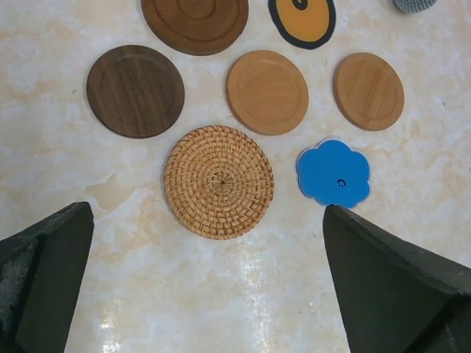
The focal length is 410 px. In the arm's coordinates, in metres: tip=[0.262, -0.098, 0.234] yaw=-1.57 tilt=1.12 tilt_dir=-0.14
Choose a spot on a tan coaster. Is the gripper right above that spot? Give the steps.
Tan coaster: at (219, 172)
Going straight down, the gripper lands at: (136, 240)
Error right in the image ≈ 0.074 m
Error up in the image ≈ 0.064 m
Image right, in the arm's axes = (cos(yaw), sin(yaw)) = (cos(-1.57), sin(-1.57)) = (0.001, -1.000)
Image up, in the arm's axes = (-sin(yaw), cos(yaw)) = (1.000, 0.001)
Move = error right × image right + error up × image up = 0.074 × (0.001, -1.000) + 0.064 × (1.000, 0.001) = (0.064, -0.074) m
New position = tip + move = (0.262, -0.098) + (0.064, -0.074) = (0.326, -0.172) m
Length of the move = √(0.064² + (-0.074)²) = 0.098 m
Lined up (within 0.02 m)? 0.098 ≥ 0.02, so no
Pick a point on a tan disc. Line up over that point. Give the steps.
Tan disc: at (265, 83)
Going straight down, the gripper lands at: (136, 240)
Error right in the image ≈ 0.123 m
Error up in the image ≈ 0.158 m
Image right, in the arm's axes = (cos(yaw), sin(yaw)) = (cos(-1.57), sin(-1.57)) = (0.001, -1.000)
Image up, in the arm's axes = (-sin(yaw), cos(yaw)) = (1.000, 0.001)
Move = error right × image right + error up × image up = 0.123 × (0.001, -1.000) + 0.158 × (1.000, 0.001) = (0.158, -0.123) m
New position = tip + move = (0.262, -0.098) + (0.158, -0.123) = (0.420, -0.221) m
Length of the move = √(0.158² + (-0.123)²) = 0.200 m
Lined up before moving (within 0.02 m)? 0.200 ≥ 0.02, so no
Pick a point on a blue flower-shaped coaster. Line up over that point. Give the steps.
Blue flower-shaped coaster: at (334, 172)
Going straight down, the gripper lands at: (136, 240)
Error right in the image ≈ 0.200 m
Error up in the image ≈ 0.072 m
Image right, in the arm's axes = (cos(yaw), sin(yaw)) = (cos(-1.57), sin(-1.57)) = (0.001, -1.000)
Image up, in the arm's axes = (-sin(yaw), cos(yaw)) = (1.000, 0.001)
Move = error right × image right + error up × image up = 0.200 × (0.001, -1.000) + 0.072 × (1.000, 0.001) = (0.072, -0.200) m
New position = tip + move = (0.262, -0.098) + (0.072, -0.200) = (0.334, -0.298) m
Length of the move = √(0.072² + (-0.200)²) = 0.213 m
Lined up before moving (within 0.02 m)? 0.213 ≥ 0.02, so no
